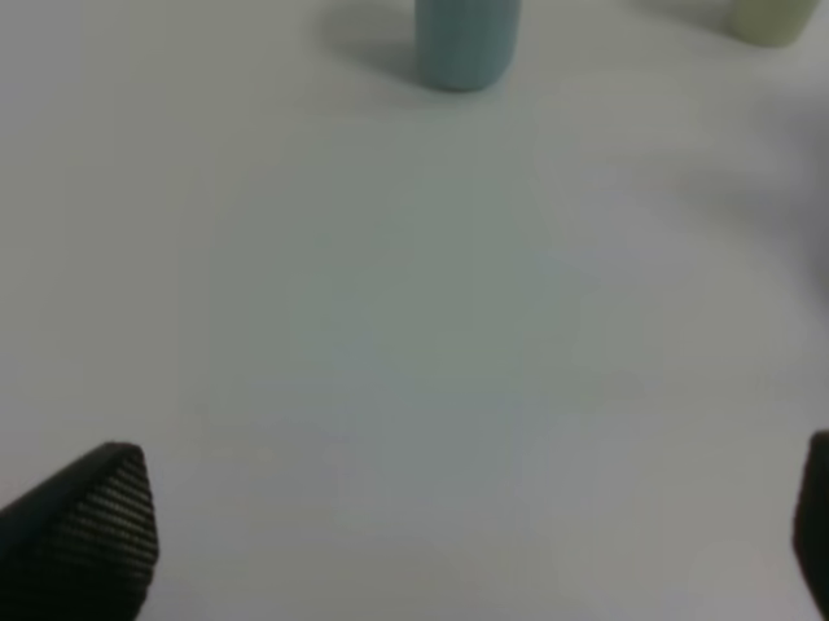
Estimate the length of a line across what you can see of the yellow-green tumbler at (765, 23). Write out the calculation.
Physical size ≈ 5.1 cm
Opposite edges: (723, 23), (806, 23)
Size in the image = 806 - 723 = 83 px
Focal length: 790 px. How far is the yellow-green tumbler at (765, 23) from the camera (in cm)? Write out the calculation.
Depth = focal length × physical size / size in the image = 790 × 5.1 / 83 = 48.5 cm
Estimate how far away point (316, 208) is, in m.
0.423
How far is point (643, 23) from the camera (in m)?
0.528
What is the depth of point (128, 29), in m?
0.529
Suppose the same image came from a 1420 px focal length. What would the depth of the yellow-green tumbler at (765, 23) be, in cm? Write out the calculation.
Depth = focal length × physical size / size in the image = 1420 × 5.1 / 83 = 87.3 cm
